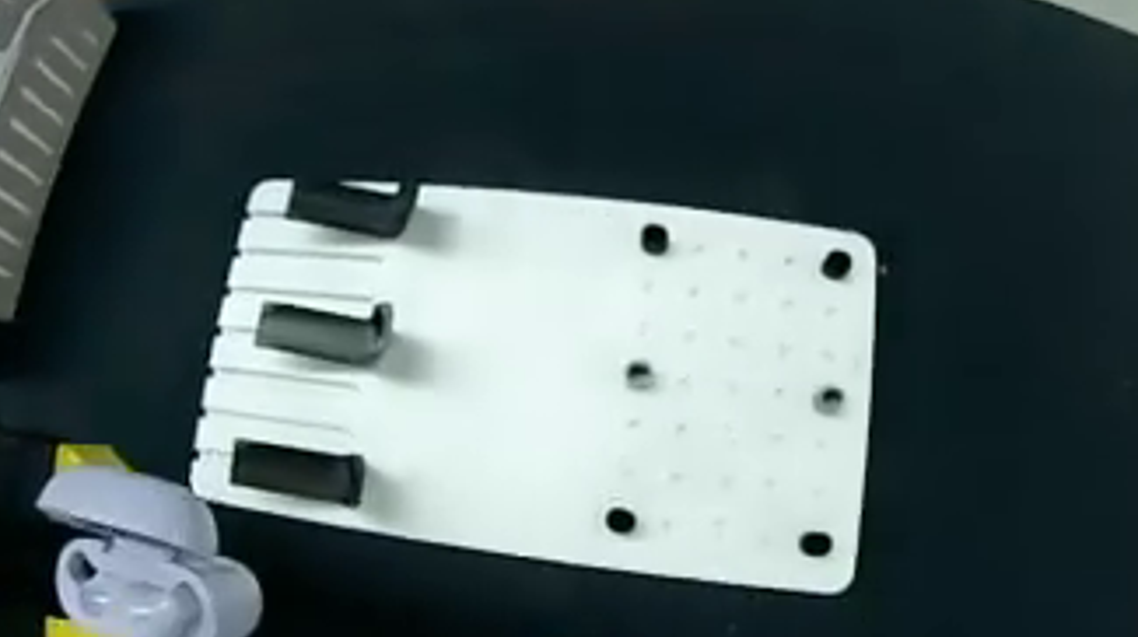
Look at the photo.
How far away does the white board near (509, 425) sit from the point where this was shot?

About 30.7 cm.

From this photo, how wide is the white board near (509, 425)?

Around 15.7 cm, I'd say.

